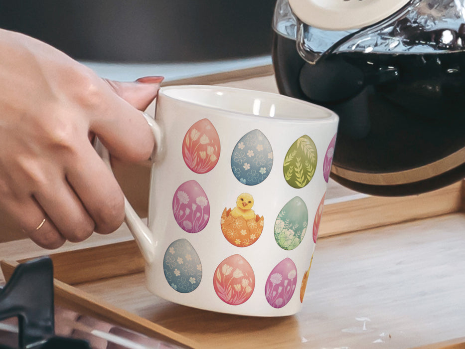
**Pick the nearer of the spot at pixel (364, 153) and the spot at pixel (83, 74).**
the spot at pixel (83, 74)

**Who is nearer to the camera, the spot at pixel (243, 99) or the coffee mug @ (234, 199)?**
the coffee mug @ (234, 199)

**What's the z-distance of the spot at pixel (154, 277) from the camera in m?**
0.372 meters

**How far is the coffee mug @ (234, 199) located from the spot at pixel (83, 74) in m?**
0.084 meters

